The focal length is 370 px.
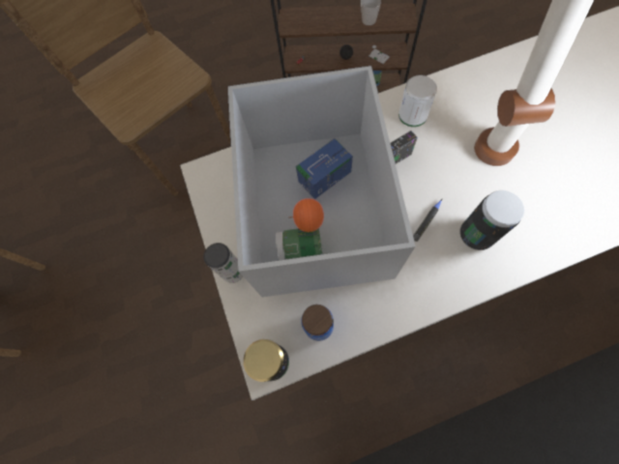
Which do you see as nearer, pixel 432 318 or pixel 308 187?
pixel 432 318

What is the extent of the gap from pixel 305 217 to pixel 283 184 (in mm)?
203

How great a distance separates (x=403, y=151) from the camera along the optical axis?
89.1cm

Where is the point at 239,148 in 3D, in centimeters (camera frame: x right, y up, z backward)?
(-14.2, 17.0, -75.4)

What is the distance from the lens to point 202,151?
6.279 feet

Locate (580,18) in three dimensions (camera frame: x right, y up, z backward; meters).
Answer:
(0.448, 0.352, -0.613)

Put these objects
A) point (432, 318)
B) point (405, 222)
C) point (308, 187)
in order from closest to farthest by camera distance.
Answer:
point (405, 222) < point (432, 318) < point (308, 187)

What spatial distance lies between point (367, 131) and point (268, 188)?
27.5 centimetres

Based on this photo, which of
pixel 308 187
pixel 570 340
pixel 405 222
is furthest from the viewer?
pixel 570 340

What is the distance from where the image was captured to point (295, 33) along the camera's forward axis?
5.262 ft

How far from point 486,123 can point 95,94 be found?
56.99 inches

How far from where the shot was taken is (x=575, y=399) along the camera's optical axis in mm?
1014

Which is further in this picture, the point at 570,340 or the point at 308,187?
the point at 570,340

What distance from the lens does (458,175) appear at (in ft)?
2.985

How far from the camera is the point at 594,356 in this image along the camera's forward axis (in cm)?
141.3

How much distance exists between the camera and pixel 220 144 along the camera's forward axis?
6.307ft

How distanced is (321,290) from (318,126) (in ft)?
1.318

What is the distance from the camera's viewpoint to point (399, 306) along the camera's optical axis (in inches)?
31.63

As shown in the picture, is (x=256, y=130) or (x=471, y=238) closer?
(x=471, y=238)

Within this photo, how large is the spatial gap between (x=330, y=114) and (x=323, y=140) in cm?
9.6

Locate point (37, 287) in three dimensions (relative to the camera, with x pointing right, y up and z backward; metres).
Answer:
(-1.244, -0.254, -1.697)

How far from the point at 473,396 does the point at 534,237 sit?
33.97 inches

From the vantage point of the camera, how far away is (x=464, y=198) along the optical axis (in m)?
0.887
